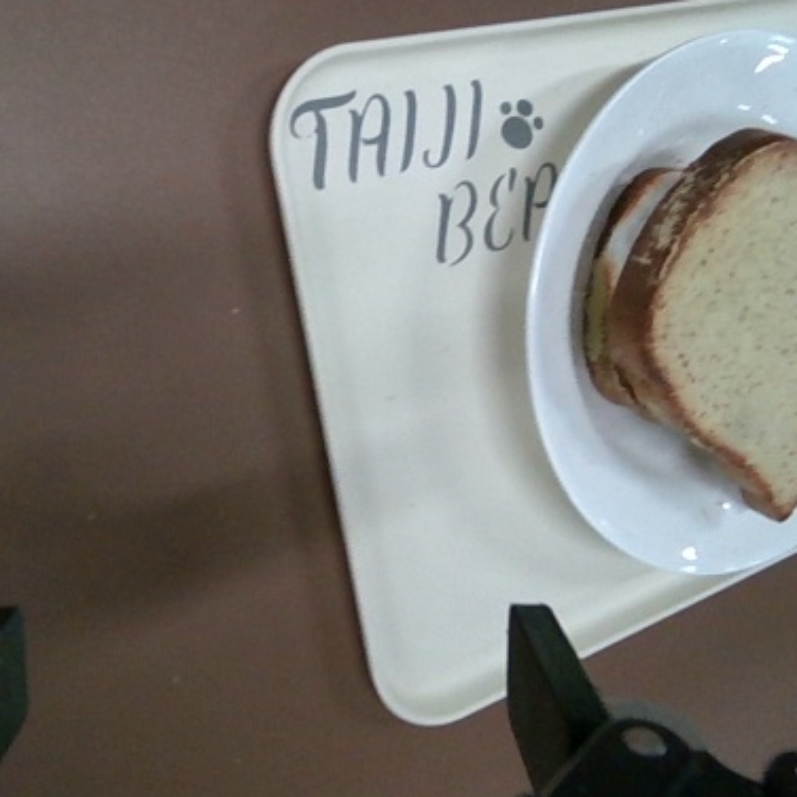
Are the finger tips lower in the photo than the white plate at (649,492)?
Yes.

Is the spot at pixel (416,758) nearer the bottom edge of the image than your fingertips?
Yes.

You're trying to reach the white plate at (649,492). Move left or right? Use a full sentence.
To center on the white plate at (649,492), the arm must translate right.

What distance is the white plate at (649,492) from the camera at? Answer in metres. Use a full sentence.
The camera sees the white plate at (649,492) at a depth of 0.358 metres.

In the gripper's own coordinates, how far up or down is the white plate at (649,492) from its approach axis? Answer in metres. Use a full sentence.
For the arm to point straight at the white plate at (649,492), its up/down shift in the tool frame is 0.034 metres down.

